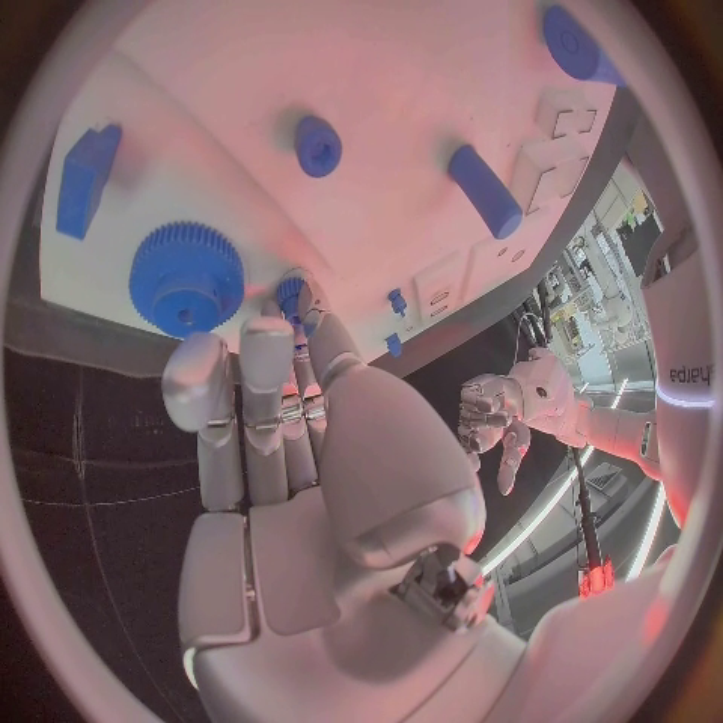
which one is more distant the blue gear at x=186, y=279 or the round blue peg at x=318, y=146 the blue gear
which one is more distant the spot at x=448, y=371 or the spot at x=175, y=291 the spot at x=448, y=371
which one is more distant the spot at x=405, y=140 or the spot at x=523, y=259 the spot at x=523, y=259
which one is more distant the spot at x=264, y=288 or the spot at x=237, y=244 the spot at x=264, y=288
Give the depth of the spot at x=386, y=193 relative to the camera. I need it in cm. A rough figure will do. about 8 centimeters
Could you work out the distance between the blue gear at x=186, y=279 and the round blue peg at x=318, y=146? I need it in cm. A rough figure will do. about 7 centimeters
